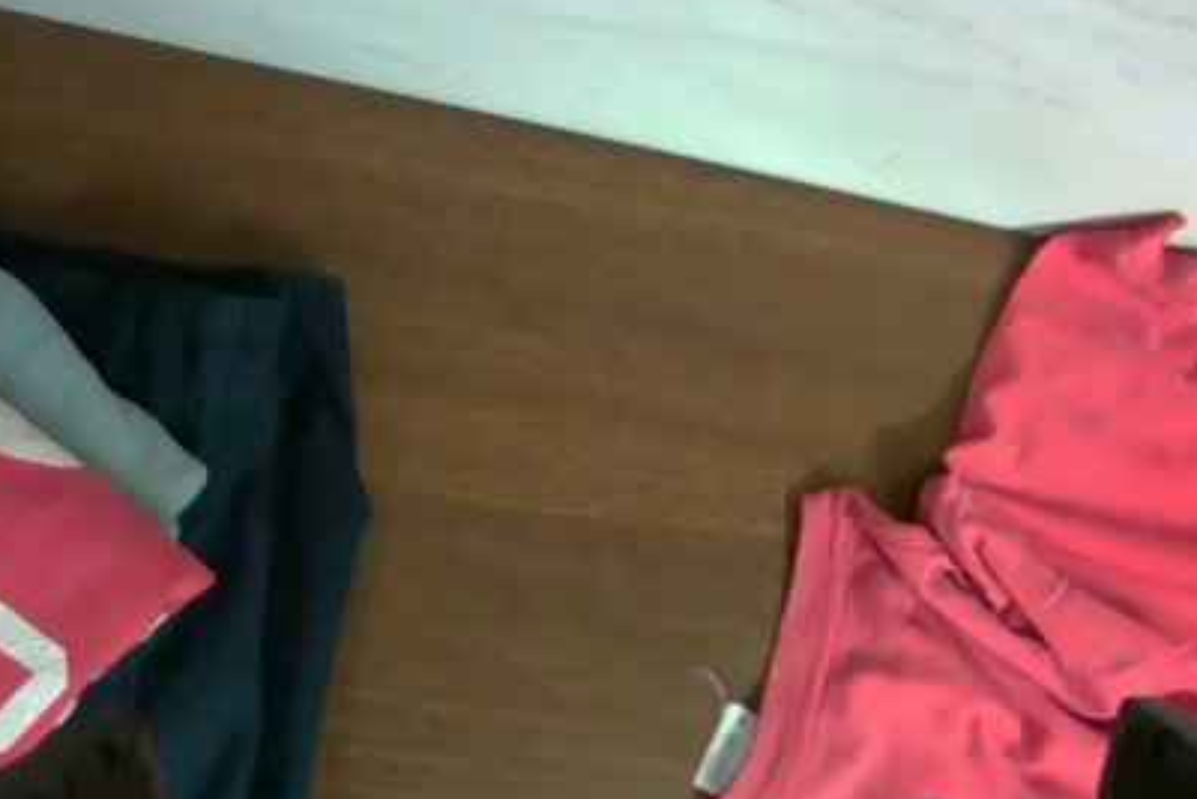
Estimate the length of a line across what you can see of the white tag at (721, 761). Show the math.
True size ≈ 3.1 cm
Edge pixels: (708, 791), (746, 709)
Apparent size = sqrt((746 - 708)^2 + (791 - 709)^2) = 90 px
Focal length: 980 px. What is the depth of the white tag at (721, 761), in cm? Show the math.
Distance from the camera = focal length * true size / apparent size = 980 * 3.1 / 90 = 33.8 cm
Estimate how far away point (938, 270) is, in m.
0.407
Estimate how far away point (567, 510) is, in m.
0.352
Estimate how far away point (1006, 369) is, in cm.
39.6
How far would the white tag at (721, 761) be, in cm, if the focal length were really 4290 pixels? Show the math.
Distance from the camera = focal length * true size / apparent size = 4290 * 3.1 / 90 = 147.8 cm
